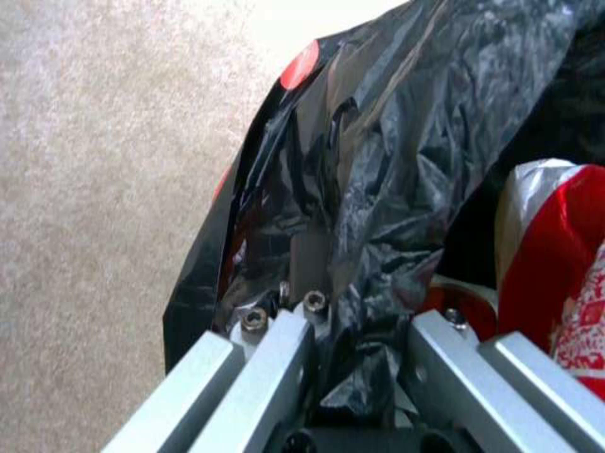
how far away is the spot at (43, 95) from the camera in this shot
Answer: 0.377 metres
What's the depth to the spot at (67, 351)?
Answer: 0.301 metres
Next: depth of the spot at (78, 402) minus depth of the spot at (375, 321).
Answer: 0.203 metres
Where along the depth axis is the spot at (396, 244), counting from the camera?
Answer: 0.092 metres
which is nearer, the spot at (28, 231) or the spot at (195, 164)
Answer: The spot at (28, 231)
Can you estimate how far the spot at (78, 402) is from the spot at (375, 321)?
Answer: 0.329 metres
